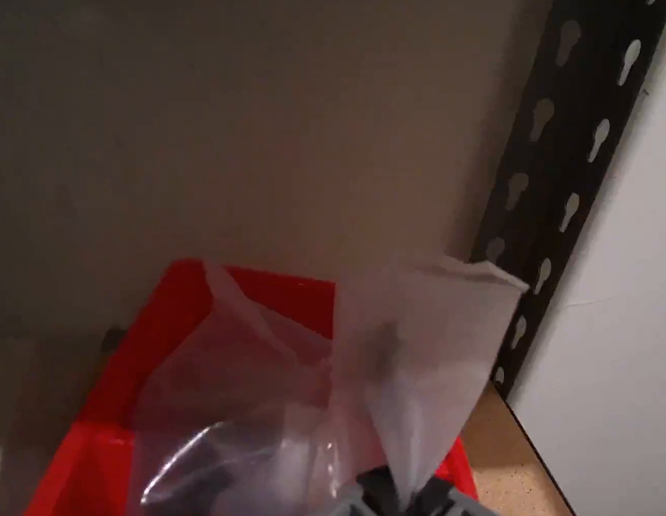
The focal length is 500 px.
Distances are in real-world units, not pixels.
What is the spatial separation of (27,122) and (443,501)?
24.1 centimetres

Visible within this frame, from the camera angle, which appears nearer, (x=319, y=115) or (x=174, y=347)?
(x=174, y=347)

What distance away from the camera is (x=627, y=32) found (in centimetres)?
21.5

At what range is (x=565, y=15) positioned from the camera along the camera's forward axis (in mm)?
230

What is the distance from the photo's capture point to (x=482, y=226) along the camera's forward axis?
27.5 centimetres

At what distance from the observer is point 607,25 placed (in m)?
0.22

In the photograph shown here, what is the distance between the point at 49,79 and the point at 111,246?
0.08m

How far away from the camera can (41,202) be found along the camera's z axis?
0.821ft

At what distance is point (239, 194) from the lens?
26.3cm

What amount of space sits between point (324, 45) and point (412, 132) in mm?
59

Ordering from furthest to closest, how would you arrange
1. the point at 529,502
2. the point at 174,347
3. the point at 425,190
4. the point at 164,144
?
1. the point at 425,190
2. the point at 164,144
3. the point at 529,502
4. the point at 174,347

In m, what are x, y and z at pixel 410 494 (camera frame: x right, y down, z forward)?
(0.017, 0.053, 0.104)

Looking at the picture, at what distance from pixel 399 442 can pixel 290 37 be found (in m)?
0.19

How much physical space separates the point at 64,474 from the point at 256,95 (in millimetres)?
186

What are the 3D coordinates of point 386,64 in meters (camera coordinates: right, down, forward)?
(0.024, -0.092, 0.244)

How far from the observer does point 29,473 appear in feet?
0.45

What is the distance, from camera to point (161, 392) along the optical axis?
139 mm

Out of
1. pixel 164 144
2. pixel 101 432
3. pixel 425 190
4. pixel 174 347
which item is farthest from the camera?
pixel 425 190

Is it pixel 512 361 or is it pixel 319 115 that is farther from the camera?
pixel 512 361

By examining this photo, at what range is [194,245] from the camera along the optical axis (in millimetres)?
271

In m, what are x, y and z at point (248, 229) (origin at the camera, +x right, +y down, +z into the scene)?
(-0.045, -0.016, 0.271)

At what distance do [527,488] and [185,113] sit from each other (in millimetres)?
240

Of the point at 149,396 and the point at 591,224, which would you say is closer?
the point at 149,396
